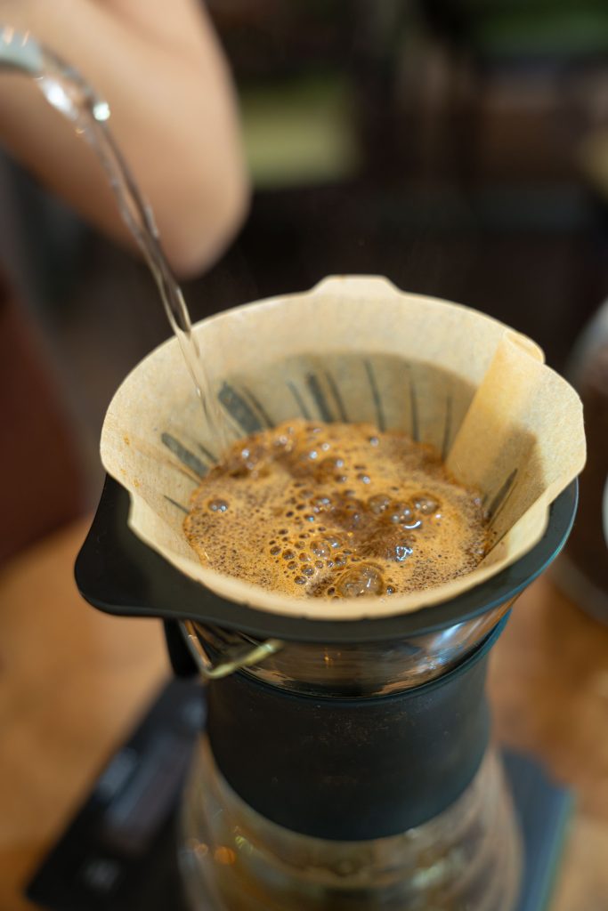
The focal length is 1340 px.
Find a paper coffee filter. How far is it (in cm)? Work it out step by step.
Location: (352, 382)
Opposite edges: (105, 422), (579, 411)
Apparent size = √((579 - 105)² + (422 - 411)²) = 474 px
Actual size ≈ 11.5 cm
Distance = focal length · actual size / apparent size = 1340 · 11.5 / 474 = 32.5 cm
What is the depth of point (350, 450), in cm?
33.7
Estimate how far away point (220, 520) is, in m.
0.32
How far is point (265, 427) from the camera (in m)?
0.34
